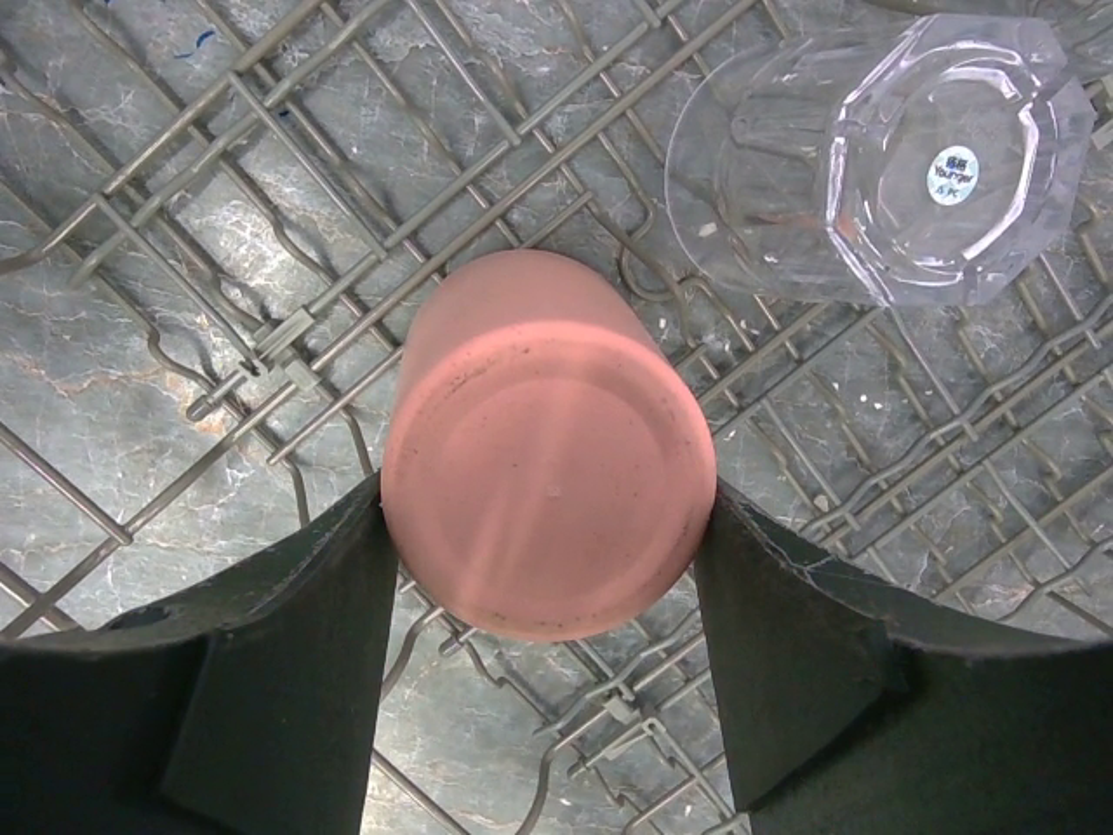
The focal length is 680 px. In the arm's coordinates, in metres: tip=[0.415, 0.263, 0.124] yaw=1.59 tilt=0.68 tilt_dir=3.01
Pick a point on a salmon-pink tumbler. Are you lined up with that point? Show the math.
Salmon-pink tumbler: pixel (548, 444)
Spot straight below the gripper: (547, 496)
Error right in the image ≈ -0.003 m
Error up in the image ≈ 0.019 m
Image right, in the arm's axes = (cos(yaw), sin(yaw)) = (cos(1.59), sin(1.59)) = (-0.019, 1.000)
Image up, in the arm's axes = (-sin(yaw), cos(yaw)) = (-1.000, -0.019)
Move = error right × image right + error up × image up = -0.003 × (-0.019, 1.000) + 0.019 × (-1.000, -0.019) = (-0.019, -0.003) m
Goal = tip + move = (0.415, 0.263) + (-0.019, -0.003) = (0.396, 0.260) m
Length of the move = √((-0.019)² + (-0.003)²) = 0.019 m
Lined up (within 0.02 m)? 0.019 < 0.02, so yes
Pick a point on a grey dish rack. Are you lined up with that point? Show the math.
Grey dish rack: pixel (209, 209)
Spot straight below the gripper: (547, 496)
Error right in the image ≈ -0.103 m
Error up in the image ≈ 0.069 m
Image right, in the arm's axes = (cos(yaw), sin(yaw)) = (cos(1.59), sin(1.59)) = (-0.019, 1.000)
Image up, in the arm's axes = (-sin(yaw), cos(yaw)) = (-1.000, -0.019)
Move = error right × image right + error up × image up = -0.103 × (-0.019, 1.000) + 0.069 × (-1.000, -0.019) = (-0.067, -0.104) m
Goal = tip + move = (0.415, 0.263) + (-0.067, -0.104) = (0.348, 0.159) m
Length of the move = √((-0.067)² + (-0.104)²) = 0.124 m
Lined up (within 0.02 m)? 0.124 ≥ 0.02, so no
